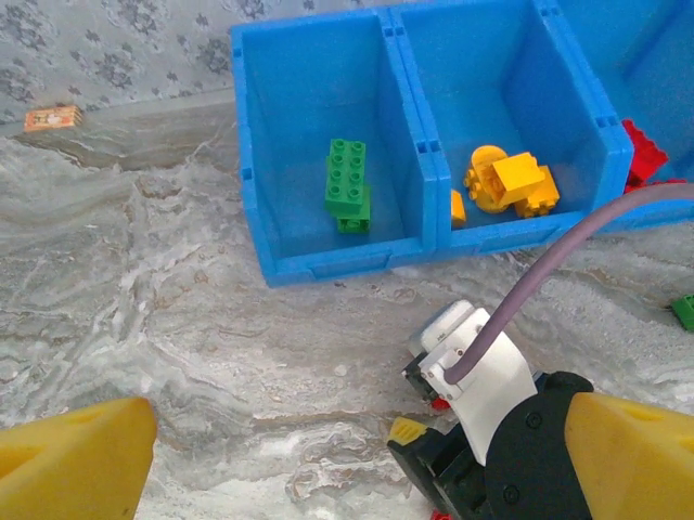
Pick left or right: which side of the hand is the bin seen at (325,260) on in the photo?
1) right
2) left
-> 2) left
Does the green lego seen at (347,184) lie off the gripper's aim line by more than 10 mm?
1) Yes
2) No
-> 1) Yes
